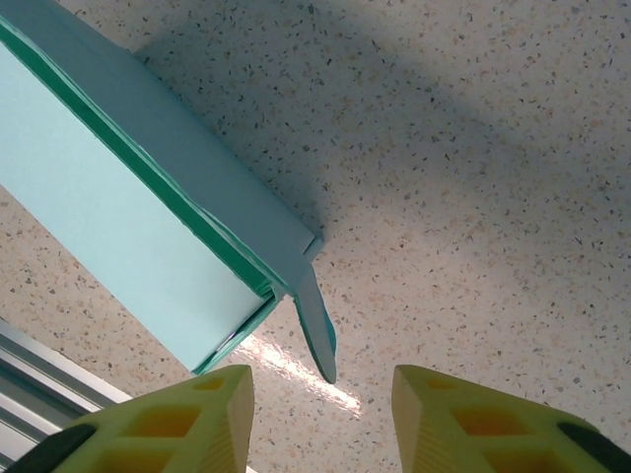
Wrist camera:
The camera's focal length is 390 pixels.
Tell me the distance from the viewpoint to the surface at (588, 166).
Approximately 20.6 centimetres
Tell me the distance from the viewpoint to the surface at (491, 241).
Approximately 21.4 centimetres
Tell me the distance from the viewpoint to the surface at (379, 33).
Approximately 20.7 centimetres
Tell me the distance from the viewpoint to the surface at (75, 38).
Approximately 13.4 centimetres
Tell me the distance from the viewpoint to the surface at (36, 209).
Approximately 12.5 centimetres
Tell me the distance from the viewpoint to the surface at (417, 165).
Approximately 21.3 centimetres
